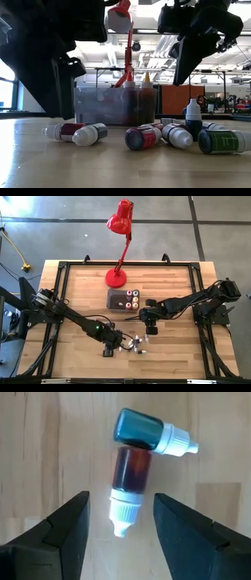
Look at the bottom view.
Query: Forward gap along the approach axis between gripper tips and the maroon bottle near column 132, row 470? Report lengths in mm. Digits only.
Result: 10
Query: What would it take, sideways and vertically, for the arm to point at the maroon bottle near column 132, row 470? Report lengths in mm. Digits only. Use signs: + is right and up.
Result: +4, +14
